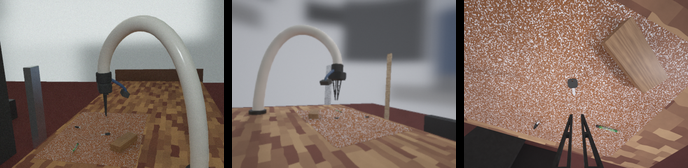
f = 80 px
Prompt: The pencil located at (607, 129) further away than the key located at (573, 85)?
(a) No
(b) Yes
Response: b

Prompt: Report the depth value at the surface at (494, 44).
(a) 36.6 centimeters
(b) 17.5 centimeters
(c) 25.3 centimeters
Response: b

Prompt: If I'm looking through this camera, how far away is the block located at (635, 56)?
(a) 15.1 centimeters
(b) 10.8 centimeters
(c) 7.7 centimeters
(d) 5.5 centimeters
Response: a

Prompt: Give me the range from the camera to the surface at (687, 132).
(a) 141.4 centimeters
(b) 46.9 centimeters
(c) 27.0 centimeters
(d) 81.4 centimeters
Response: c

Prompt: Camera-to-plug located at (536, 125) range?
(a) 25.9 centimeters
(b) 13.5 centimeters
(c) 49.6 centimeters
(d) 95.1 centimeters
Response: a

Prompt: Pick the nearer of the surface at (549, 123) and the surface at (620, 64).
(a) the surface at (549, 123)
(b) the surface at (620, 64)
Response: b

